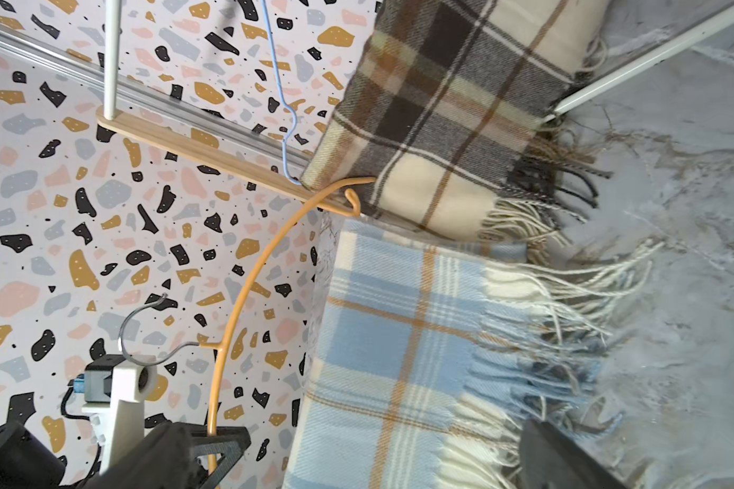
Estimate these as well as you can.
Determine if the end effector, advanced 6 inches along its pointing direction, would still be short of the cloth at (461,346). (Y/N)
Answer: Y.
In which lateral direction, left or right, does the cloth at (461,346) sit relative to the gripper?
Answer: Right.
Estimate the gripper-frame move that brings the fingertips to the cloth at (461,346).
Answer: 4.3 inches to the right; 7.1 inches down; 9.1 inches forward.
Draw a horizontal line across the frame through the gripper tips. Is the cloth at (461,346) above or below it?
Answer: Above.
